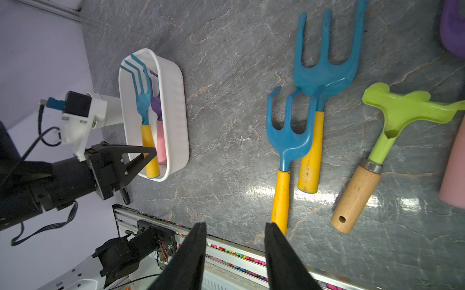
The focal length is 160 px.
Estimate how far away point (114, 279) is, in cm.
39.2
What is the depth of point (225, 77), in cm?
28.9
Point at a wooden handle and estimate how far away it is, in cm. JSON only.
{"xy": [365, 179], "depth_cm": 18.3}
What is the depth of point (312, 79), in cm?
21.0
